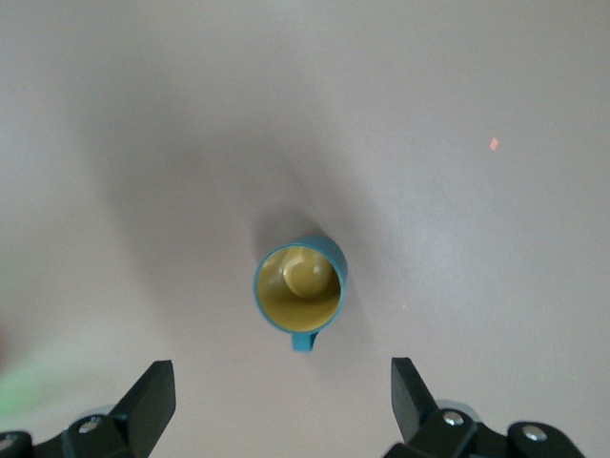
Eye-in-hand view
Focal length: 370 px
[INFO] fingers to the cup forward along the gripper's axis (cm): 24.2
